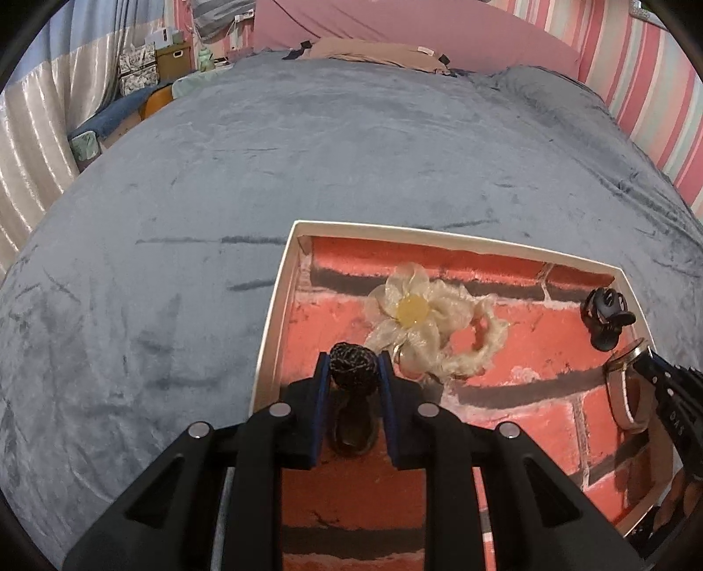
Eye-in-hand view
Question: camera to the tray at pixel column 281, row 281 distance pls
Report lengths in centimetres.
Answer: 14.1 cm

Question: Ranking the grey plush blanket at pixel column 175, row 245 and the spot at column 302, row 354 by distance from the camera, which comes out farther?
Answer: the grey plush blanket at pixel column 175, row 245

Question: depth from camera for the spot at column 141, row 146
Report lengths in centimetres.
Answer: 31.7 cm

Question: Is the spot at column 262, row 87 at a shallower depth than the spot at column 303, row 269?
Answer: no

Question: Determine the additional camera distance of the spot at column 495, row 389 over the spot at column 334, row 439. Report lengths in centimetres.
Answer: 2.3 cm

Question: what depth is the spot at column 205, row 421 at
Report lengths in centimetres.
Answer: 12.0 cm

